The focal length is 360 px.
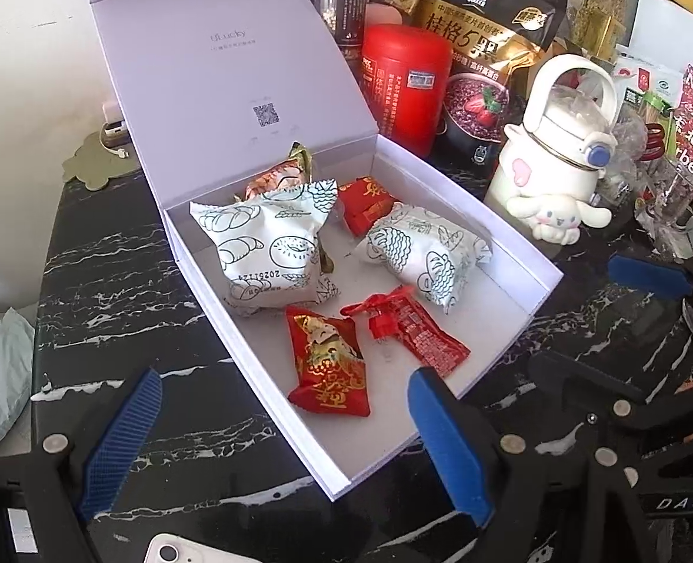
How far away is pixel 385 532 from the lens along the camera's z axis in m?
0.177

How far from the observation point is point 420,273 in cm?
26.1

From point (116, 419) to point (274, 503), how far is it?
0.146 meters

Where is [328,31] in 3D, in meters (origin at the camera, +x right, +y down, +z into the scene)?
(-0.008, -0.259, 0.312)

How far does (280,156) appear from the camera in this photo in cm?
28.3

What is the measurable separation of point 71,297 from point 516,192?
1.285 ft

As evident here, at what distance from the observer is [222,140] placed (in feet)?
0.846

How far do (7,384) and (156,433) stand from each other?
0.440m

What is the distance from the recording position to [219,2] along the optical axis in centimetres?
25.3

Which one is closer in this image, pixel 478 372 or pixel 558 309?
pixel 478 372

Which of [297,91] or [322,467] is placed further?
[297,91]

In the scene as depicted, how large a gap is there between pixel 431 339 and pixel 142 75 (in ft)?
1.000

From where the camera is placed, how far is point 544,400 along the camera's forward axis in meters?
0.244

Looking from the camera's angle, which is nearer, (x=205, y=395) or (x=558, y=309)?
(x=205, y=395)

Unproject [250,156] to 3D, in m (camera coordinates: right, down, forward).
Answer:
(-0.075, -0.100, 0.270)

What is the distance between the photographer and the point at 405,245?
26.0cm

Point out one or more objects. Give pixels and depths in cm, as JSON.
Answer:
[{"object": "black oat bag", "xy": [492, 38], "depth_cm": 32.1}, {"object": "red canister", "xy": [406, 85], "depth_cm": 33.2}, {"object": "pale lilac gift box", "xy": [527, 256], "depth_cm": 27.0}, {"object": "white Cinnamoroll bottle", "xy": [562, 150], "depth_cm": 23.9}]

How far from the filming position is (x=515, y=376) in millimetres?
255
